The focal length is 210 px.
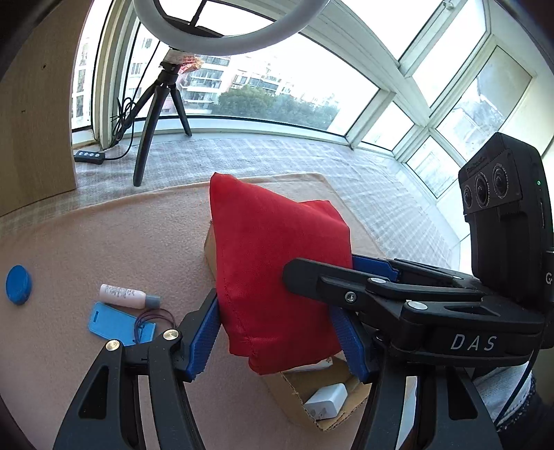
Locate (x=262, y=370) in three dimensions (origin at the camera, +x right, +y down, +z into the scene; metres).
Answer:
(-0.008, 0.075, 0.102)

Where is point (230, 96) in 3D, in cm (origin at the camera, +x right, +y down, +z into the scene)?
(-11.6, -34.1, 43.2)

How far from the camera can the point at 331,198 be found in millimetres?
475

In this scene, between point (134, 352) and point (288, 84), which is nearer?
point (134, 352)

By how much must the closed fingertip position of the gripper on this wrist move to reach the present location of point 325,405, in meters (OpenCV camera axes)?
(0.047, 0.132, 0.026)

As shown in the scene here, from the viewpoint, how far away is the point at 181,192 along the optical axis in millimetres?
300

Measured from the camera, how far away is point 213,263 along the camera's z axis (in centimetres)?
23.1

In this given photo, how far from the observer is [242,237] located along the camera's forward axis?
0.102 meters

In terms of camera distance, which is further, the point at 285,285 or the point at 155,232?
the point at 155,232

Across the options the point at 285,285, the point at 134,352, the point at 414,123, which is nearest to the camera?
the point at 134,352

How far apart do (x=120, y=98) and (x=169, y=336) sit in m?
0.390

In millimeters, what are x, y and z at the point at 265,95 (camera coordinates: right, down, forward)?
(-35, -376, 481)

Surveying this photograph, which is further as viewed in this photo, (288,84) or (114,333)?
(288,84)

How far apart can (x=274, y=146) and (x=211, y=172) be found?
0.765 feet

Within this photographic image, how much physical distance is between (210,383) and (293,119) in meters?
0.692

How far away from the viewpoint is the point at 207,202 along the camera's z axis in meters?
0.312

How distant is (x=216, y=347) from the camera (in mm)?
200

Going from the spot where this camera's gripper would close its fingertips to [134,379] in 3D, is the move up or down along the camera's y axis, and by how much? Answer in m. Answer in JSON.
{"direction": "down", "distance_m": 0.022}

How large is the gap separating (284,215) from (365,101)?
2.813 ft

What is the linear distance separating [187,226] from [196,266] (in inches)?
2.40

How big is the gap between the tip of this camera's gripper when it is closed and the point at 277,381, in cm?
10.5

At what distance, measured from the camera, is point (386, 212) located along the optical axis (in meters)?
0.598

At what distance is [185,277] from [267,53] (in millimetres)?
513

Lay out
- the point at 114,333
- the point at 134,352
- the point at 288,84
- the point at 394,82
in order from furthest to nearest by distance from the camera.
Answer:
the point at 394,82 → the point at 288,84 → the point at 114,333 → the point at 134,352

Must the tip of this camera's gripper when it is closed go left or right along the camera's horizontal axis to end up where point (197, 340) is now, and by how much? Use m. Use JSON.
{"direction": "left", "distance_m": 0.031}

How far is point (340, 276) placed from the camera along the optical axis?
9.0 centimetres

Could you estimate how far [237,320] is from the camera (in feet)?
0.322
